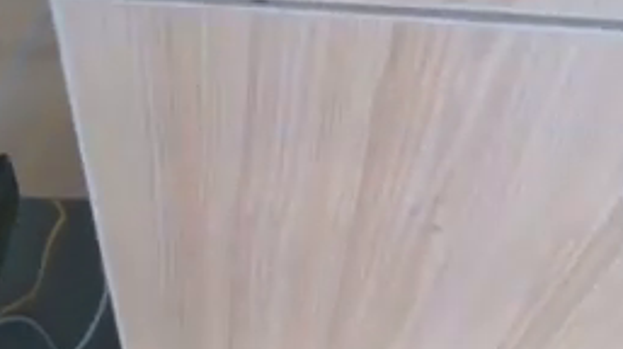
Where along the depth axis is the spot at pixel (503, 296), counting from the camera? In millimetres, please. Answer in a sentence.
The distance between the camera and the spot at pixel (503, 296) comes out to 590 mm.
Where along the depth axis is the spot at pixel (127, 209), counting from the camera? In millimetres, please. Answer in a sentence.
The distance between the camera and the spot at pixel (127, 209) comes out to 506 mm.
Where along the depth axis is the spot at pixel (386, 25), counting from the camera? In millimetres, please. Answer in a sentence.
The distance between the camera and the spot at pixel (386, 25) comes out to 393 mm.
Where along the depth axis is the spot at pixel (166, 170), counting from the camera? In millimetres, please. Answer in a sentence.
The distance between the camera and the spot at pixel (166, 170) comes out to 476 mm.
Where along the depth axis is the spot at pixel (418, 258), counting from the camera? In millimetres, please. Answer in a sentence.
The distance between the camera and the spot at pixel (418, 258) comes out to 549 mm.
Where along the depth axis is the spot at pixel (27, 71), counting from the camera? In millimetres, please. Answer in a sentence.
The distance between the camera and the spot at pixel (27, 71) comes out to 1070 mm.
Quick check: how far is the spot at pixel (27, 71) from the spot at pixel (299, 122)? In millimetres, please. Answer in a sentence.
Going straight from the spot at pixel (27, 71) to the spot at pixel (299, 122) covers 738 mm.
what depth is the spot at pixel (299, 122) at
In millimetres, please. Answer in a sentence.
The camera sees the spot at pixel (299, 122) at a depth of 444 mm.
